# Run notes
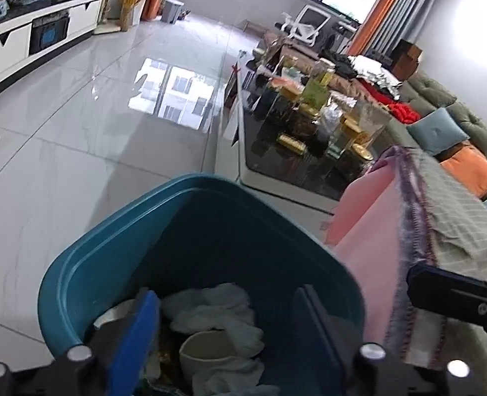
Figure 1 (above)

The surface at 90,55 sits 1.82 meters from the camera.
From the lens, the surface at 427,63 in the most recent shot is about 2.71 meters away.
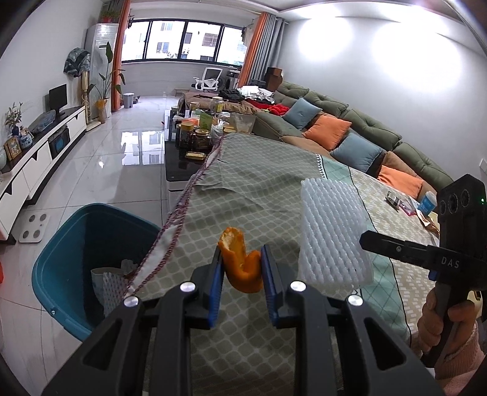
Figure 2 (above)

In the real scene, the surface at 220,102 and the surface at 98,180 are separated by 1.30 meters, point to point.
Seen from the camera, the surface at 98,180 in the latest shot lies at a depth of 1.21 meters.
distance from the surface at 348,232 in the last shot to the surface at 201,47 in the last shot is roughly 4.99 meters
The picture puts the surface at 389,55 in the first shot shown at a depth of 3.07 meters.
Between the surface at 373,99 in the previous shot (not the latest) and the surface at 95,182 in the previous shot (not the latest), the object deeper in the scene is the surface at 373,99 in the previous shot (not the latest).
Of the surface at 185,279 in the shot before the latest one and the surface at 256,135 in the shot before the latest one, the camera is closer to the surface at 185,279 in the shot before the latest one.
